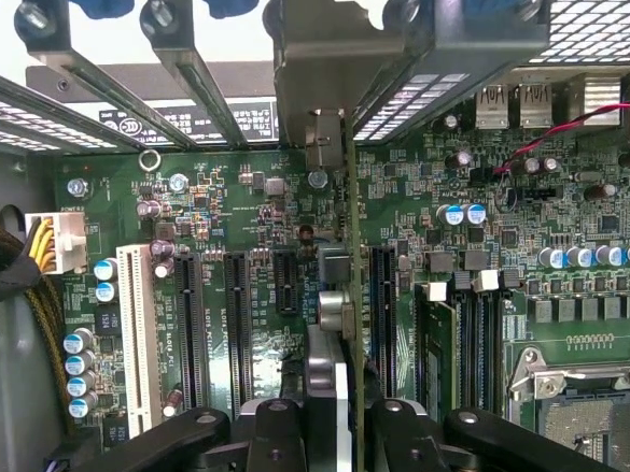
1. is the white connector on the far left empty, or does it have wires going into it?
it has a bundle of wires, some of them yellow, going into it.
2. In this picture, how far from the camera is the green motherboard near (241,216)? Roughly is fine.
18 cm
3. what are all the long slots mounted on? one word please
motherboard
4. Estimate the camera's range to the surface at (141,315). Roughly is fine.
17 cm
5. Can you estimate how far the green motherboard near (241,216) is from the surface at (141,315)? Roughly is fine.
6 cm
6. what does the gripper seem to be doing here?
it seems to be putting a circuit card into a computer or taking one out.
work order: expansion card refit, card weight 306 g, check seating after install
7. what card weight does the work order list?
306 g
